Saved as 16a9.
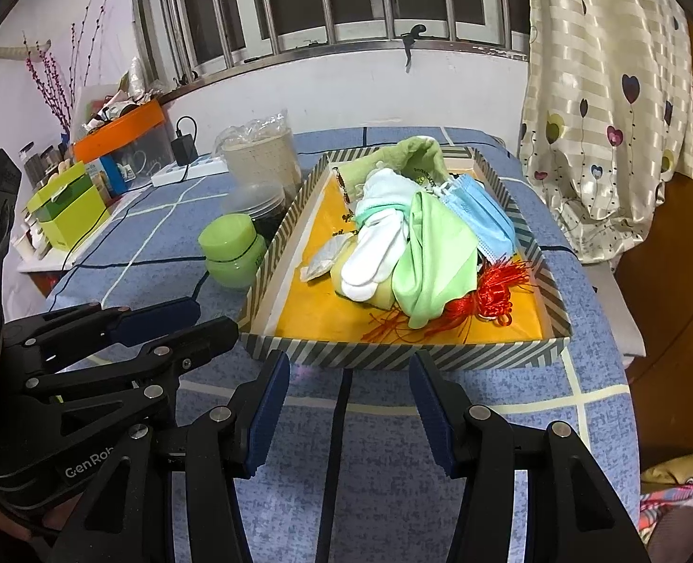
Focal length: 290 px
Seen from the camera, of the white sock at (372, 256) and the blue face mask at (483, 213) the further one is the blue face mask.
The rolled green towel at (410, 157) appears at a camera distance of 27.5 cm.
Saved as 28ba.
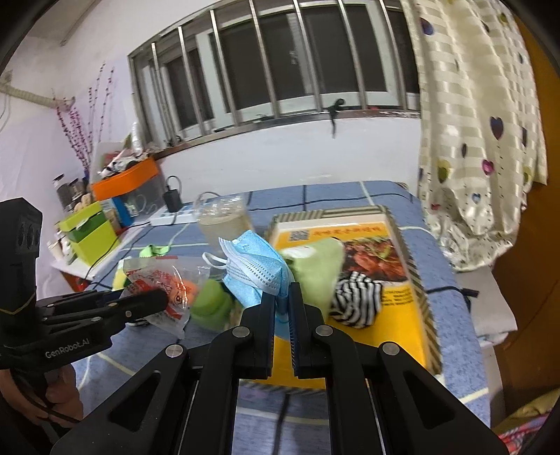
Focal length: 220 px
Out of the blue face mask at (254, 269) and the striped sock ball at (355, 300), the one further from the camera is the striped sock ball.
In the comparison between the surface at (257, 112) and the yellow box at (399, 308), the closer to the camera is the yellow box at (399, 308).
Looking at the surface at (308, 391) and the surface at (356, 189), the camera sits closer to the surface at (308, 391).
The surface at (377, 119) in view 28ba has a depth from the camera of 54.5 cm.
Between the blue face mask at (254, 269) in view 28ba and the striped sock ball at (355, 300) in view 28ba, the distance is 14.5 cm.
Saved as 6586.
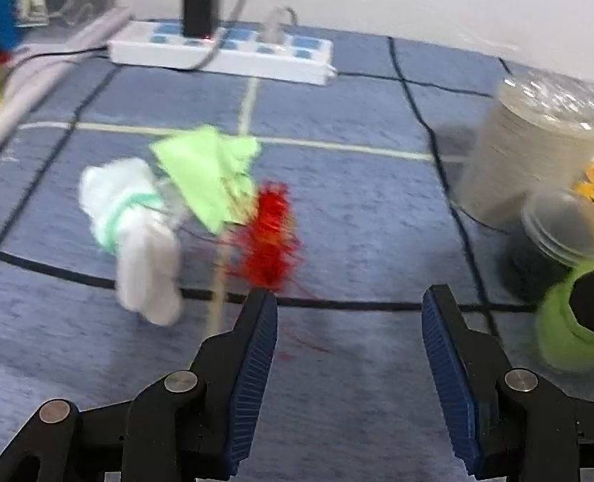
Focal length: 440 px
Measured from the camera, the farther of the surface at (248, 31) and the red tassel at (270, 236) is the surface at (248, 31).
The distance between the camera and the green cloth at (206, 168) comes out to 30.7 cm.
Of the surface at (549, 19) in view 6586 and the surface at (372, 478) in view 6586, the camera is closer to the surface at (372, 478) in view 6586.
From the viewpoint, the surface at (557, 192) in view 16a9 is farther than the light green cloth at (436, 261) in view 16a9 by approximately 38.4 cm.
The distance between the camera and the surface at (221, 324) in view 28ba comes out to 25.2 cm.
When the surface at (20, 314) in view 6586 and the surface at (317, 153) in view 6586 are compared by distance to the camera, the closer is the surface at (20, 314) in view 6586.
